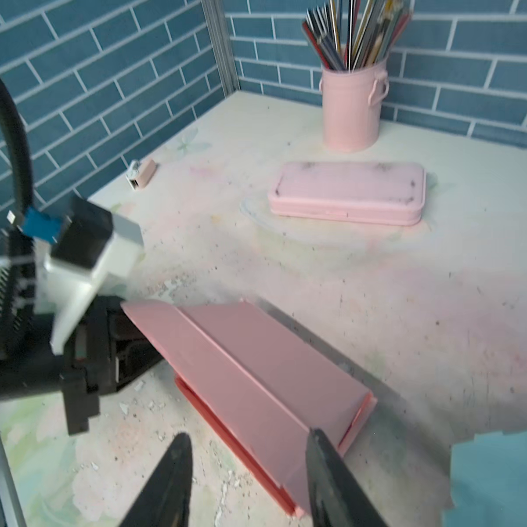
axial distance tip to the pink pencil case at (368, 193) (cm):
33
lateral and vertical end effector move to the pink pencil case at (368, 193) (cm; use signs: + is right and down):
(17, 0)
